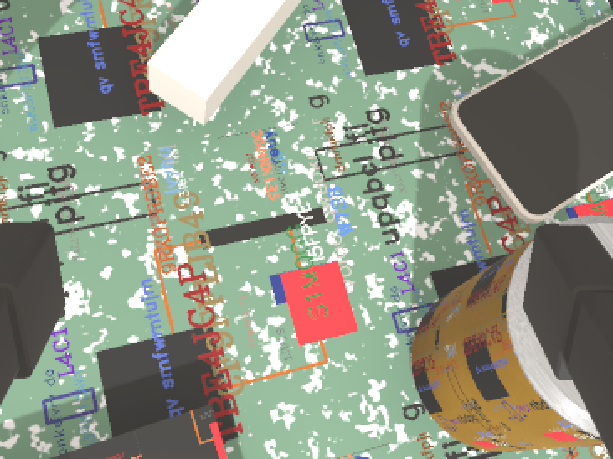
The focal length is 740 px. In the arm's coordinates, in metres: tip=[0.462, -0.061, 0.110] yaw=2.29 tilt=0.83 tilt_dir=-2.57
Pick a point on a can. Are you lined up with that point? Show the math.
Can: pixel (503, 361)
Where the gripper would land if lowered vertically: (224, 384)
Offset right in the picture ≈ 0.084 m
Offset up in the picture ≈ -0.001 m
Picture right, in the arm's axes = (cos(yaw), sin(yaw)) = (cos(2.29), sin(2.29)) = (-0.659, 0.752)
Picture up, in the arm's axes = (-sin(yaw), cos(yaw)) = (-0.752, -0.659)
Move = offset right × picture right + offset up × picture up = 0.084 × (-0.659, 0.752) + (-0.001) × (-0.752, -0.659) = (-0.055, 0.064) m
Goal = tip + move = (0.462, -0.061) + (-0.055, 0.064) = (0.407, 0.003) m
Length of the move = √((-0.055)² + 0.064²) = 0.084 m
Lined up (within 0.02 m)? 0.084 ≥ 0.02, so no
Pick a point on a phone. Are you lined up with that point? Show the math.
Phone: pixel (587, 109)
Where the gripper would land if lowered vertically: (224, 384)
Offset right in the picture ≈ 0.183 m
Offset up in the picture ≈ 0.143 m
Picture right, in the arm's axes = (cos(yaw), sin(yaw)) = (cos(2.29), sin(2.29)) = (-0.659, 0.752)
Picture up, in the arm's axes = (-sin(yaw), cos(yaw)) = (-0.752, -0.659)
Move = offset right × picture right + offset up × picture up = 0.183 × (-0.659, 0.752) + 0.143 × (-0.752, -0.659) = (-0.228, 0.043) m
Goal = tip + move = (0.462, -0.061) + (-0.228, 0.043) = (0.234, -0.018) m
Length of the move = √((-0.228)² + 0.043²) = 0.232 m
Lined up (within 0.02 m)? 0.232 ≥ 0.02, so no
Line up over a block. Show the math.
Block: pixel (228, 29)
Where the gripper would land if lowered vertically: (224, 384)
Offset right in the picture ≈ -0.005 m
Offset up in the picture ≈ 0.160 m
Picture right, in the arm's axes = (cos(yaw), sin(yaw)) = (cos(2.29), sin(2.29)) = (-0.659, 0.752)
Picture up, in the arm's axes = (-sin(yaw), cos(yaw)) = (-0.752, -0.659)
Move = offset right × picture right + offset up × picture up = -0.005 × (-0.659, 0.752) + 0.160 × (-0.752, -0.659) = (-0.117, -0.109) m
Goal = tip + move = (0.462, -0.061) + (-0.117, -0.109) = (0.345, -0.170) m
Length of the move = √((-0.117)² + (-0.109)²) = 0.160 m
Already lined up (within 0.02 m)? 0.160 ≥ 0.02, so no
